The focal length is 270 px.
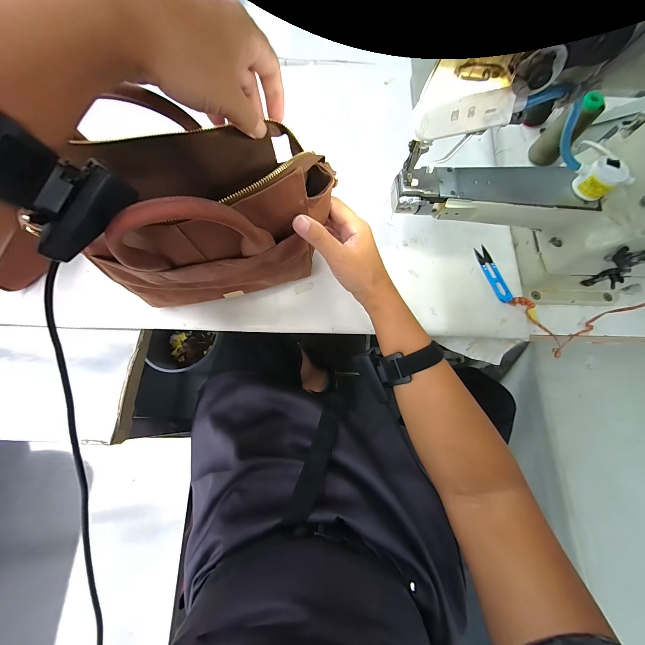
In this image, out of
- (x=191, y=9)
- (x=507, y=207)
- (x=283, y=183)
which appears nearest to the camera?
(x=191, y=9)

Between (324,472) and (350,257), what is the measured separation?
1.082 ft

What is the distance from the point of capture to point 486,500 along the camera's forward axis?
0.848ft

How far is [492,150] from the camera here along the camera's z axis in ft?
1.719

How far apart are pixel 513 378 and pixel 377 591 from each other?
0.598 meters

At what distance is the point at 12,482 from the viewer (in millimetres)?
577

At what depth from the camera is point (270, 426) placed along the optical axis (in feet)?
1.611

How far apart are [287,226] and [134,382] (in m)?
0.328

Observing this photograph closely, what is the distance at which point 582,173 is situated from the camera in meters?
0.311

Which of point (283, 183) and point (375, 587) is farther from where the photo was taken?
point (375, 587)

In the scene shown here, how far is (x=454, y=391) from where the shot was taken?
30.3 cm

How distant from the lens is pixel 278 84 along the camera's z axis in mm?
244

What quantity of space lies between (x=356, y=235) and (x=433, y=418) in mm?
221

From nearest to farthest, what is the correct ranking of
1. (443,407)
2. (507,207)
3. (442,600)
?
(443,407), (507,207), (442,600)

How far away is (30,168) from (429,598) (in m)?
0.579

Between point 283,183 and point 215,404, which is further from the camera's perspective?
point 215,404

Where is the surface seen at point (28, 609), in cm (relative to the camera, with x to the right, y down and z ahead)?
(-56.5, 55.1, 52.2)

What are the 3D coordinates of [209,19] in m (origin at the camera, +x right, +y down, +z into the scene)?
(-0.066, -0.178, 0.159)

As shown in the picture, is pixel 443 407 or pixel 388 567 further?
pixel 388 567

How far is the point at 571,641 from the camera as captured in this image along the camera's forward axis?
174mm

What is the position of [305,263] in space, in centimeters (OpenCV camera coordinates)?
(-2.3, -7.9, 36.5)

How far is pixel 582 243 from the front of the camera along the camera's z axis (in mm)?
348

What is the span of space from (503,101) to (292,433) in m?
0.499
